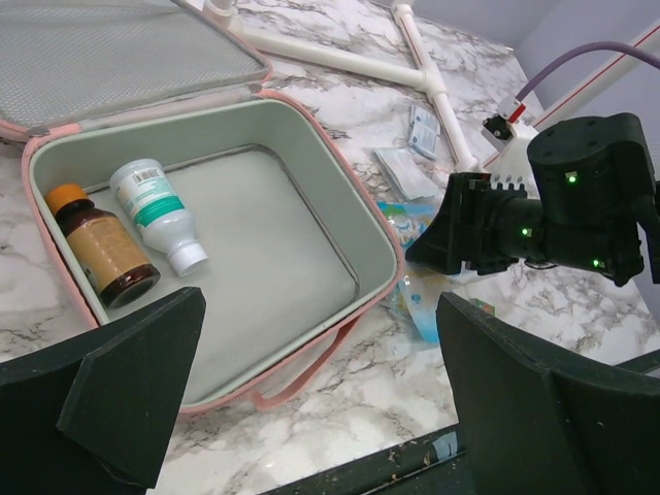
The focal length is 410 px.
Input: If the robot was trying to centre the brown bottle at 120,273, did its aim overshoot to the right?
Output: yes
Input: Seen from the wrist camera, if the gripper carried a box over to the orange cap at 67,193, which way would the gripper move, right or left?
Output: left
